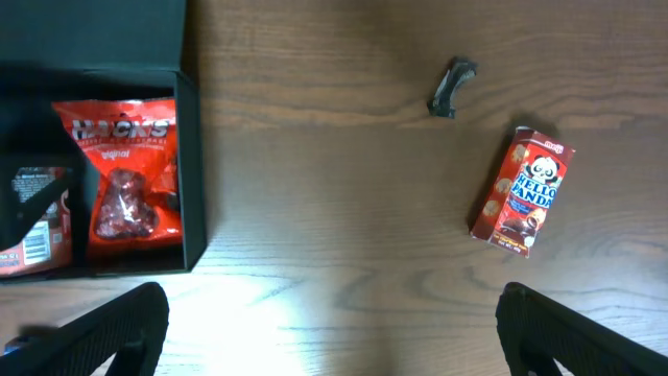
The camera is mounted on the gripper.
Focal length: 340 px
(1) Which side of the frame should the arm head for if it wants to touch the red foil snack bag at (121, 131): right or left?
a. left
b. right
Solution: a
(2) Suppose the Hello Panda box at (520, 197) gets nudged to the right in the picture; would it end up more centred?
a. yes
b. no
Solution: b
